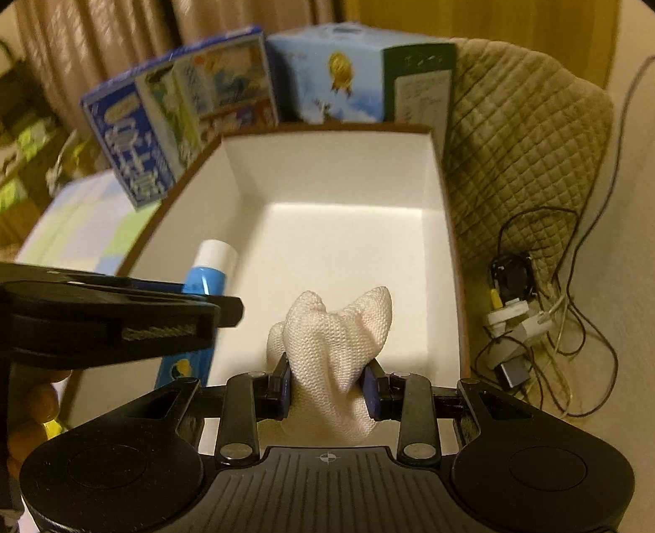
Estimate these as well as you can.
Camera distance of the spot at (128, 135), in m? 0.370 m.
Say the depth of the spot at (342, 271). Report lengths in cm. 33.5 cm.
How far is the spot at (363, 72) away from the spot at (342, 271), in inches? 8.6 in.
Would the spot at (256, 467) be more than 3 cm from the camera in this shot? Yep.
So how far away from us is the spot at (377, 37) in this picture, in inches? 11.5 in.
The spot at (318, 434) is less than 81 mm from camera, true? Nope.
